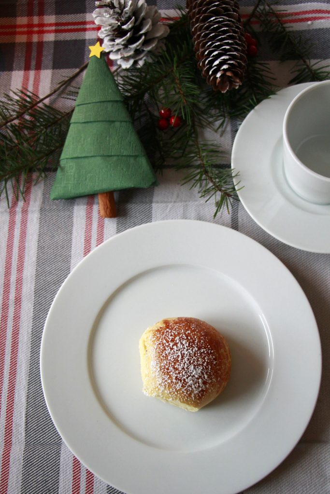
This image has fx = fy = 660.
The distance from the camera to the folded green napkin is 20.5 inches.
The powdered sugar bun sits 19.1 inches from the camera.
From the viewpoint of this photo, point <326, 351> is 20.4 inches away.
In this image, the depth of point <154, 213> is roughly 21.5 inches.
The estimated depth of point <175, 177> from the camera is 21.6 inches.
